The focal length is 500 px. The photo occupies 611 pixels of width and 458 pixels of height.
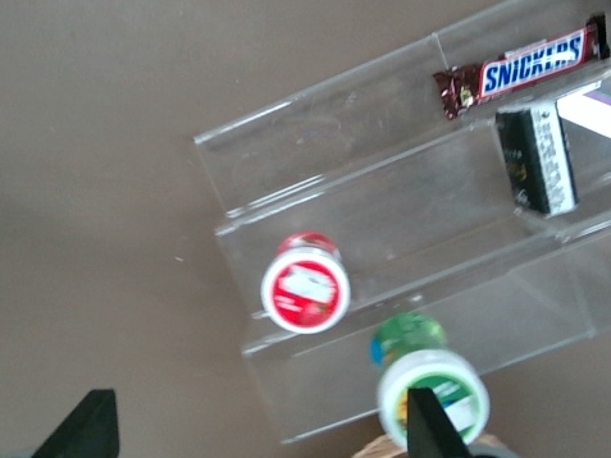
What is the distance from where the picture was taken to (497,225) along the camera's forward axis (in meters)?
0.39

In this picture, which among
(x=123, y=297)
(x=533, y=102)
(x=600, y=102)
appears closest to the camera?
(x=533, y=102)

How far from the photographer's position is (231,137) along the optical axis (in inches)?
18.38

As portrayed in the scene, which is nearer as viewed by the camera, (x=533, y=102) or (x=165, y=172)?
(x=533, y=102)

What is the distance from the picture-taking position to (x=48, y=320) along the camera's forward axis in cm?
50.3

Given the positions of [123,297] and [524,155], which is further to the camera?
[123,297]

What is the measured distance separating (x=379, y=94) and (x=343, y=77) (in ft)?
0.12

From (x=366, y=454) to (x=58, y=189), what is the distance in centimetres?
39.9

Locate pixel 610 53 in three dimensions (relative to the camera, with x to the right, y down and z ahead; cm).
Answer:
(25.2, -14.6, 40.7)

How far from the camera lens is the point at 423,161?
38.5 cm

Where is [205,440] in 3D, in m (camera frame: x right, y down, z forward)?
(-0.106, 0.226, 0.523)

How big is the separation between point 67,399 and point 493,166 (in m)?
0.48

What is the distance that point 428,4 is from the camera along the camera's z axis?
0.44 metres

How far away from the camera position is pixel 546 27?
17.43 inches

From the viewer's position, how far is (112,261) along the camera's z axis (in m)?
0.49

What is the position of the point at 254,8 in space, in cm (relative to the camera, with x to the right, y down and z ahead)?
(-4.7, -20.2, 44.6)

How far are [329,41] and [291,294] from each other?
255mm

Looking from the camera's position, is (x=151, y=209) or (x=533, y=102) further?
(x=151, y=209)

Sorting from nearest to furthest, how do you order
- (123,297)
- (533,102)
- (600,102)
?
(533,102) < (600,102) < (123,297)

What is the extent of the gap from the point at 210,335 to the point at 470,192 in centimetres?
28.8

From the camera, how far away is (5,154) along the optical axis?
1.555 feet

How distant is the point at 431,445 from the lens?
11.2 centimetres

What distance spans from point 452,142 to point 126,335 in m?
0.37
